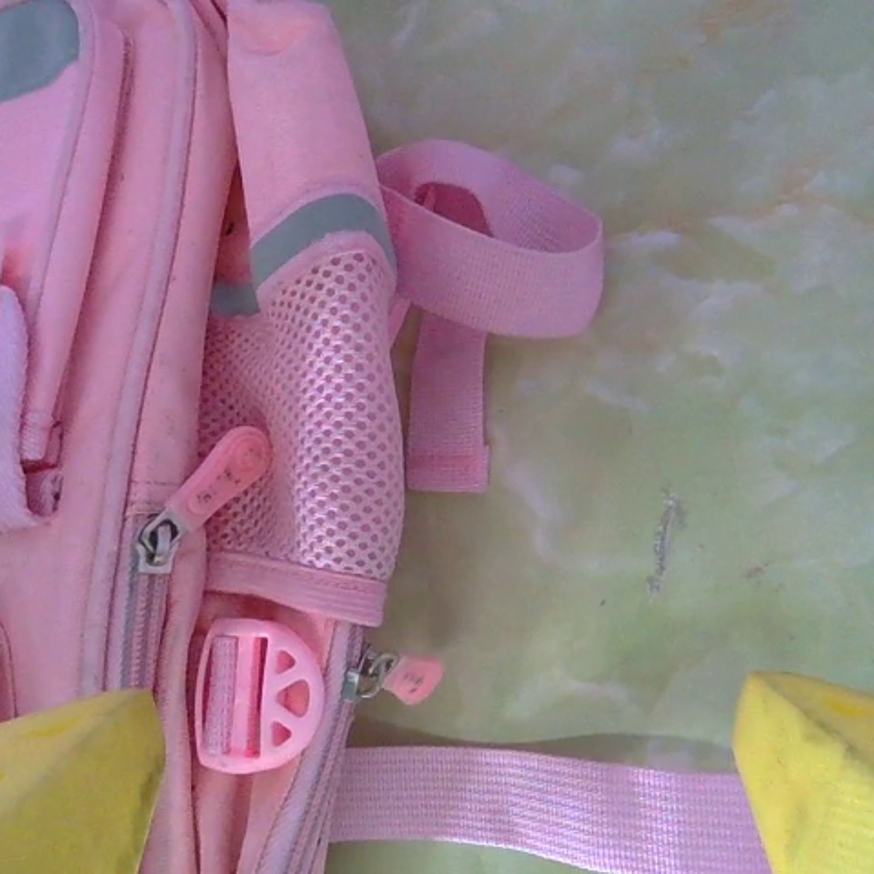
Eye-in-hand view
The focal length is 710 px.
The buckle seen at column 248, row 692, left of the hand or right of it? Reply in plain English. Aligning the TCP with the buckle seen at column 248, row 692 requires a shift to the left.
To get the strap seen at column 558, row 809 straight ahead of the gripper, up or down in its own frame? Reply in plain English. For pointing at the strap seen at column 558, row 809, the required vertical shift in the gripper frame is down.
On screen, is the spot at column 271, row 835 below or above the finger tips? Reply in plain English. In the image, the spot at column 271, row 835 is below the finger tips.
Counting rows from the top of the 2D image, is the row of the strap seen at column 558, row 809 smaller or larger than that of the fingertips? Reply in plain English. The row number is larger for the strap seen at column 558, row 809.
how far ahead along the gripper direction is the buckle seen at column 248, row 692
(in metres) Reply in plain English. The buckle seen at column 248, row 692 lies ahead of the gripper tips, along the gripper axis, by 0.053 m.
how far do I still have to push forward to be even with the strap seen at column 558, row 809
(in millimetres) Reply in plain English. Moving straight along its axis, the tool tip reaches the level of the strap seen at column 558, row 809 after 59 mm.
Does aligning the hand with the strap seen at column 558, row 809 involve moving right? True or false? true
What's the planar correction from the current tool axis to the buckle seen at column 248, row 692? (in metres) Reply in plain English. The in-plane displacement from the gripper axis to the buckle seen at column 248, row 692 amounts to 0.044 m to the left and 0.049 m down.
